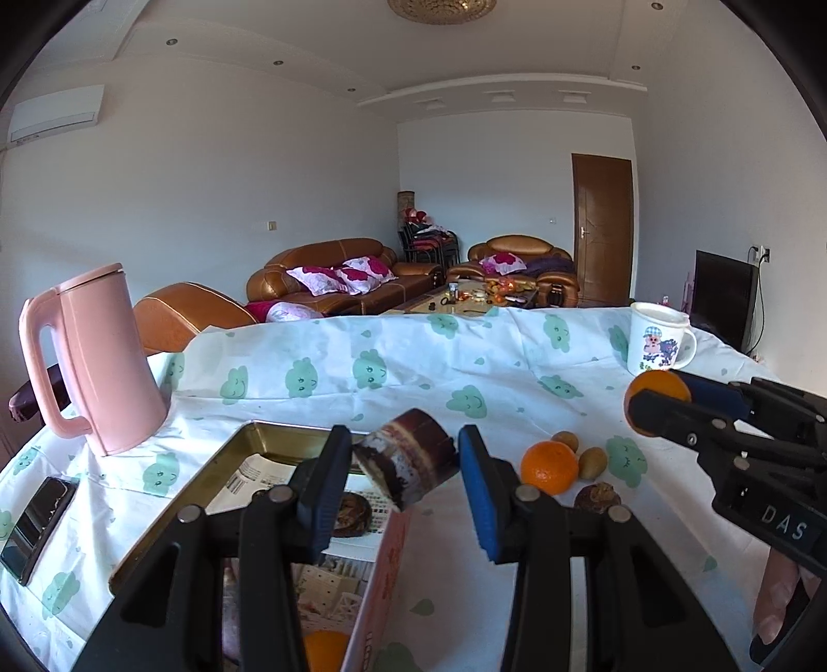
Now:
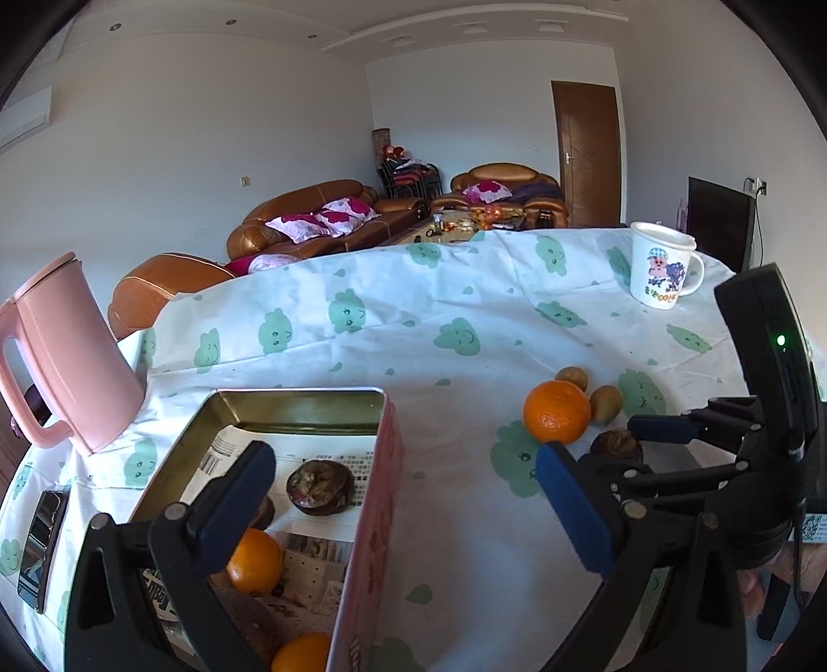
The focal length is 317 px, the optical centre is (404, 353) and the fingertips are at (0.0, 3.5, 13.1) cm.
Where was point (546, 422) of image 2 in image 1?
[539, 474]
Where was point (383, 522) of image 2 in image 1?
[398, 544]
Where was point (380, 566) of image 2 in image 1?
[392, 579]
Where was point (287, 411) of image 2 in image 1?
[313, 448]
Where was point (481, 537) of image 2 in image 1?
[478, 565]
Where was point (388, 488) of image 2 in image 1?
[403, 517]
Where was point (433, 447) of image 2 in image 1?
[441, 491]
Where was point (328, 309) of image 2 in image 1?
[353, 365]
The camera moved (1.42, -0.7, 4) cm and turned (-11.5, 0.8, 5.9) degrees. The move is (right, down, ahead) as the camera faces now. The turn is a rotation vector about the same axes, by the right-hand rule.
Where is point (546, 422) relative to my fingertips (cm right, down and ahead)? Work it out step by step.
Match in image 1: (539, 474)
Lens distortion: too large to triangulate
Estimated depth ≈ 17.8 cm
Right of the camera ≈ 8.8 cm
Down from the camera ≈ 4.2 cm
Offset = (right, down, depth) - fingertips = (8.8, 4.2, 17.8) - (0.0, 3.5, 13.1) = (8.8, 0.7, 4.7) cm
Would closing now pinch that exact spot? no
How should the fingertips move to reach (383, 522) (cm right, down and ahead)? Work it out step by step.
Match in image 1: (398, 544)
Lens distortion: too large to triangulate
Estimated depth ≈ 14.6 cm
Right of the camera ≈ -1.1 cm
Down from the camera ≈ 8.7 cm
Offset = (right, down, depth) - fingertips = (-1.1, 8.7, 14.6) - (0.0, 3.5, 13.1) = (-1.1, 5.2, 1.5) cm
Would closing now pinch that exact spot? no
